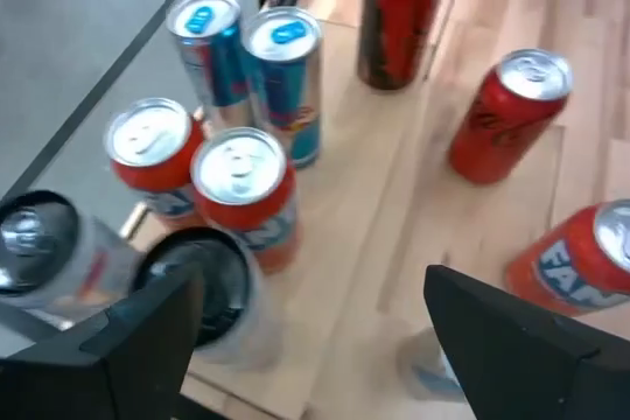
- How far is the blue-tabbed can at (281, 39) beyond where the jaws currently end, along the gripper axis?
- 17.6 centimeters more.
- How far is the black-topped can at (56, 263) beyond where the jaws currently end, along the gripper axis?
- 5.7 centimeters more.
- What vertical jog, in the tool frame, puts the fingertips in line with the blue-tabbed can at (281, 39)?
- Move 7.9 centimeters up.
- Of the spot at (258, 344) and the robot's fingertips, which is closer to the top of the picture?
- The robot's fingertips are closer to the top edge than the spot at (258, 344).
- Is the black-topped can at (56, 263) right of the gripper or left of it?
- Left, I think.
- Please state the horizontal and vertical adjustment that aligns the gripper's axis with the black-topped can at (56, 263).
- It's 11.3 centimeters left and 2.5 centimeters down.
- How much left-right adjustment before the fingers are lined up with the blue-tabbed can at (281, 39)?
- 1.0 centimeters left, roughly.
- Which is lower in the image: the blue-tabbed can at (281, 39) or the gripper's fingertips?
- In the image, the gripper's fingertips appear lower than the blue-tabbed can at (281, 39).
